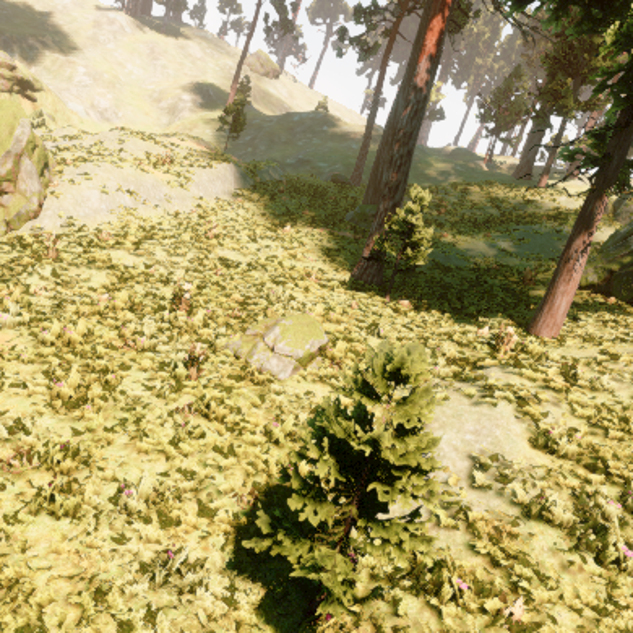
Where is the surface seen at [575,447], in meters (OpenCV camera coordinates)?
(4.26, 2.18, 8.97)

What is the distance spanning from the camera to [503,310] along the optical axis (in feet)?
54.3

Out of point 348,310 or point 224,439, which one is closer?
point 224,439

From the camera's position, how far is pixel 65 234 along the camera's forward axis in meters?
16.9

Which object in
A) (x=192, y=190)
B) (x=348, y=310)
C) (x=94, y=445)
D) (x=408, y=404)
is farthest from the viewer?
(x=192, y=190)

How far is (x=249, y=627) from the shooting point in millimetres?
5866

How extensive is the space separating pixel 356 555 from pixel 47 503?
4275mm

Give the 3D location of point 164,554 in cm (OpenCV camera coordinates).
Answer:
(-193, 300, 635)

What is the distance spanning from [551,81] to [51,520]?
3682 cm

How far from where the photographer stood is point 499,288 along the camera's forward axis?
63.3 feet

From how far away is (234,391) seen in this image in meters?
9.79

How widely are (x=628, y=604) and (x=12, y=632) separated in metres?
7.06

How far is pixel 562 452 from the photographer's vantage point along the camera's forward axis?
8926 mm

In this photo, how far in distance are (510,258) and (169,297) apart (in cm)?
1648

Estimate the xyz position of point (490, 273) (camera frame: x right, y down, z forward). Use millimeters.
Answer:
(6930, -1710, 21613)

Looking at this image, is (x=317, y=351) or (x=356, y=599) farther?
(x=317, y=351)

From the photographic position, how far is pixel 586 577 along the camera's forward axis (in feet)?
23.0

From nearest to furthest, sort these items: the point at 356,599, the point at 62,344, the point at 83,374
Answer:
the point at 356,599 → the point at 83,374 → the point at 62,344

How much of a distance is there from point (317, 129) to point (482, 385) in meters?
44.6

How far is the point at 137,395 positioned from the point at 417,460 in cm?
570

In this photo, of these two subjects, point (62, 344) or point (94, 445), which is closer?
point (94, 445)

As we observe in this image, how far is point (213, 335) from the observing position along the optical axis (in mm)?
11273

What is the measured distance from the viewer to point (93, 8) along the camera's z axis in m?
65.8
